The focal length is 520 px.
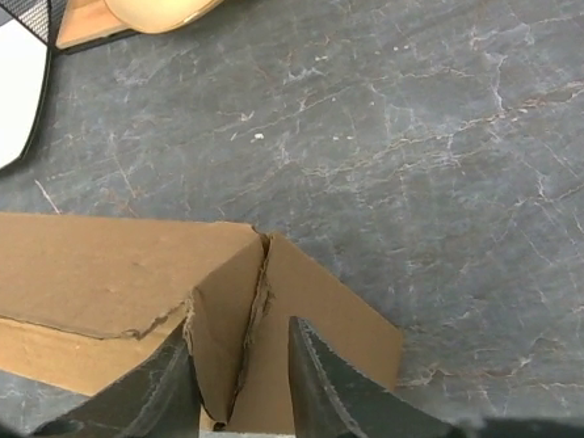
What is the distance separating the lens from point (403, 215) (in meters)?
0.332

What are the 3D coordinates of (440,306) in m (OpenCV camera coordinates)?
(0.086, 0.051, 0.302)

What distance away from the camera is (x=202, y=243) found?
157 mm

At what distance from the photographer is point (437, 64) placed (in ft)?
1.185

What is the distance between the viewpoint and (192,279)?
139 millimetres

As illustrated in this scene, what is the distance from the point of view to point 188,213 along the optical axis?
0.404 metres

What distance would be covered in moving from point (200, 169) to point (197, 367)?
0.305 meters

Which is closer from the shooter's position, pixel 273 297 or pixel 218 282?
pixel 218 282

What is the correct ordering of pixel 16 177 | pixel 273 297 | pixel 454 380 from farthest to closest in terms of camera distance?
pixel 16 177
pixel 454 380
pixel 273 297

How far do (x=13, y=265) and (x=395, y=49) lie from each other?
0.992 feet

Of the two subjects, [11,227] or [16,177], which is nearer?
[11,227]

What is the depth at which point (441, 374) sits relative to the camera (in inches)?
11.34

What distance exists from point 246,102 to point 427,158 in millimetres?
158

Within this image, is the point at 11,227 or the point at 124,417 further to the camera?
the point at 11,227

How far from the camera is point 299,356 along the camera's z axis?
0.377 ft

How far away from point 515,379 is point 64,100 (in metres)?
0.483

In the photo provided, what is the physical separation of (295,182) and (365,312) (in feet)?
0.503

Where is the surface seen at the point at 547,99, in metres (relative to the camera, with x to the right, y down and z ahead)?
(0.152, -0.071, 0.322)

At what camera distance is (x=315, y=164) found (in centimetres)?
37.2

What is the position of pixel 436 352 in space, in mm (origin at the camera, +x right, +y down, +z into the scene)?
(82, 76, 293)

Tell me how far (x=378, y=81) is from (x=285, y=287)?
9.73 inches

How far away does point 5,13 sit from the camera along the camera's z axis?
2.118 feet

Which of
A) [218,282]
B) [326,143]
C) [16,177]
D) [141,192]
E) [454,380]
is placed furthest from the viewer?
[16,177]
